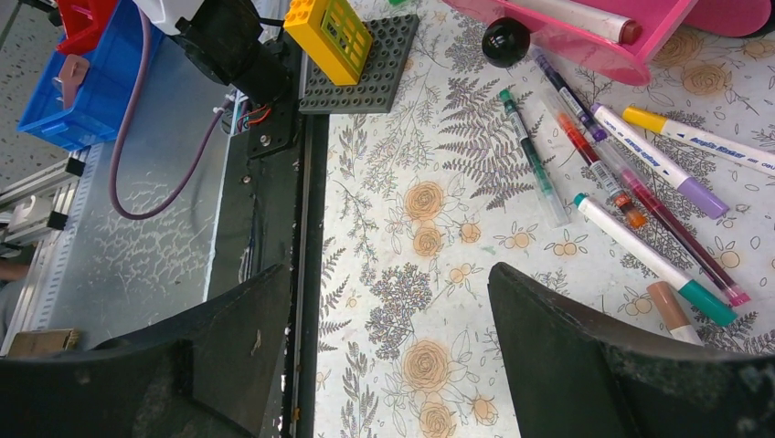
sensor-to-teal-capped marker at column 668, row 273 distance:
26.1 centimeters
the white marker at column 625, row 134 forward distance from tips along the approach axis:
16.5 centimeters
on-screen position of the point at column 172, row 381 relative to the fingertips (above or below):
below
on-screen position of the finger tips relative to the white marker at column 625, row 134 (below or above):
below
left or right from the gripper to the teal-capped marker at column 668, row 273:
right
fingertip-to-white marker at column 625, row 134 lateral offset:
right by 18.1 centimeters
